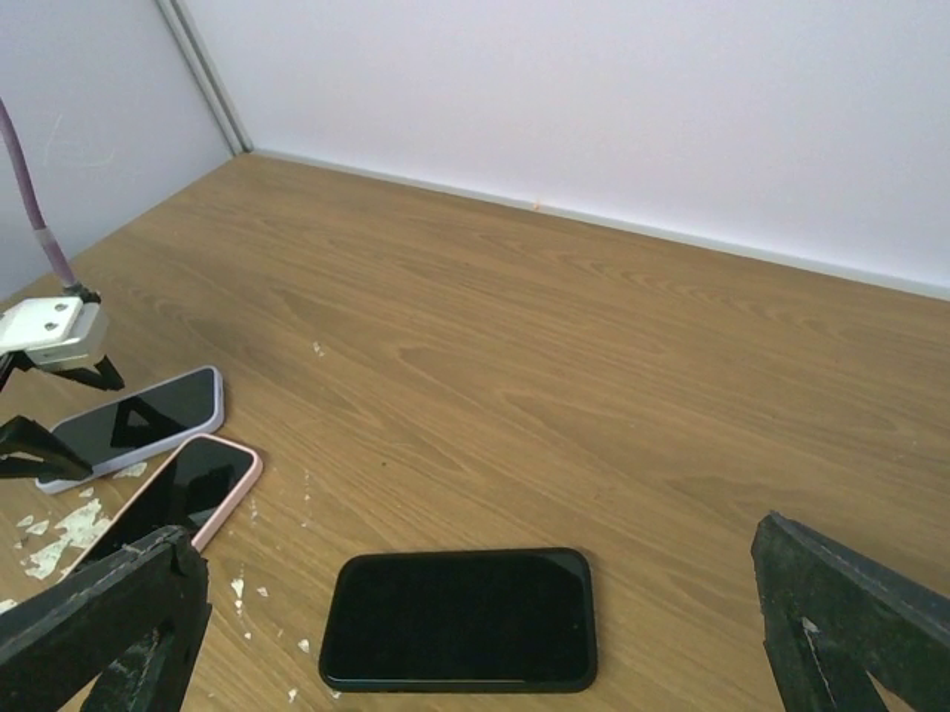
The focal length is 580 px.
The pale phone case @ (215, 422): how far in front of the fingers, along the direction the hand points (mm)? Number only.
327

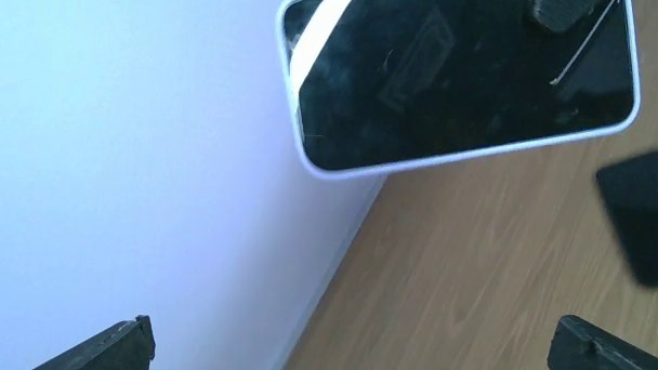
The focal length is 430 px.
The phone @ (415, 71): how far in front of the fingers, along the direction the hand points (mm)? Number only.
106

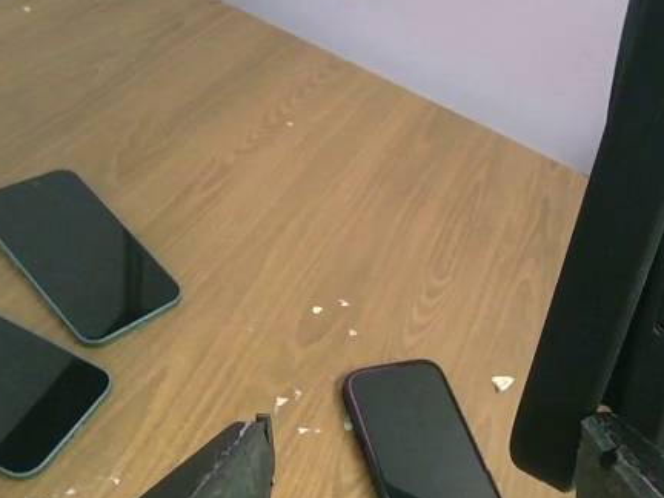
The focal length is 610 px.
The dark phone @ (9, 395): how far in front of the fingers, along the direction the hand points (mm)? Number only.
188

